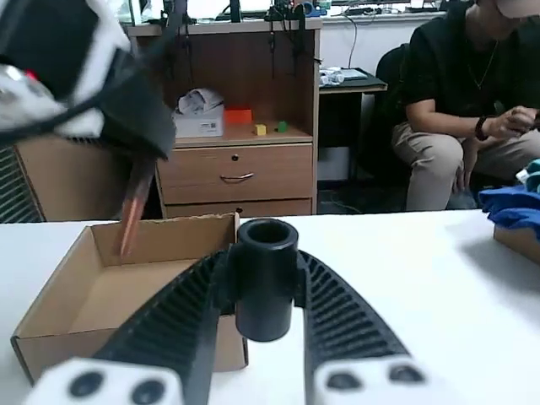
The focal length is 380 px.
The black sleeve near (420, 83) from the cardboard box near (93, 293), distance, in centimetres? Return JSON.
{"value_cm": 123}

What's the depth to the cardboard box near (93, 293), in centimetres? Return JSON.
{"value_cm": 35}

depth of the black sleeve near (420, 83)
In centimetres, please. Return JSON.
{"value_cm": 127}

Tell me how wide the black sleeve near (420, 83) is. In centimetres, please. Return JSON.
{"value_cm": 10}

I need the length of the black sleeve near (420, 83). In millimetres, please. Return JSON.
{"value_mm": 239}

